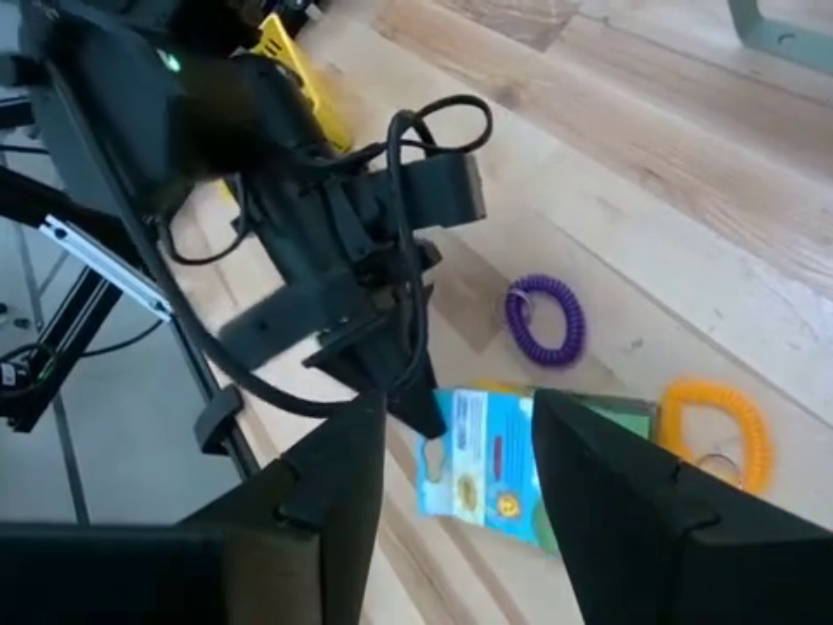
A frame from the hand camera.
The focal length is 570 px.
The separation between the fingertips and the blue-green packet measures 0.19 m.
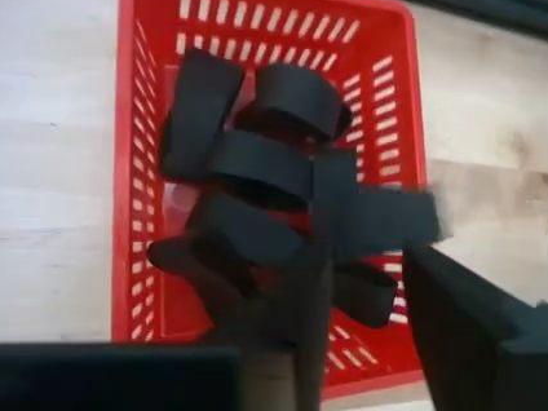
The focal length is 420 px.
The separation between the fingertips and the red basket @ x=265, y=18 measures 0.11 m.
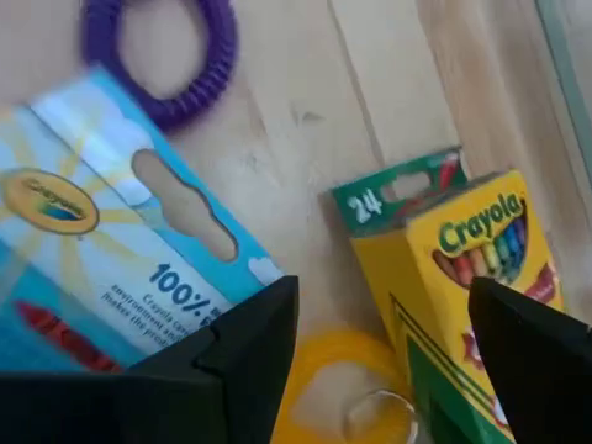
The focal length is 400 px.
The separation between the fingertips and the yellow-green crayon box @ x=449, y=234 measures 0.03 m.
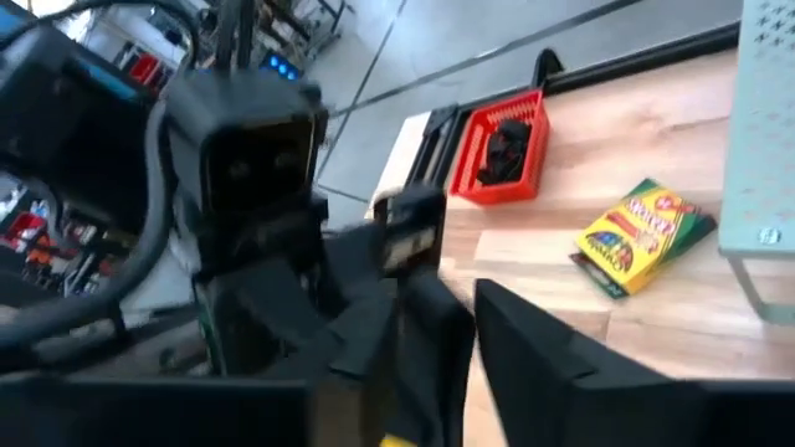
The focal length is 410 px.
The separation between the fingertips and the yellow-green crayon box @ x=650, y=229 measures 0.36 m.
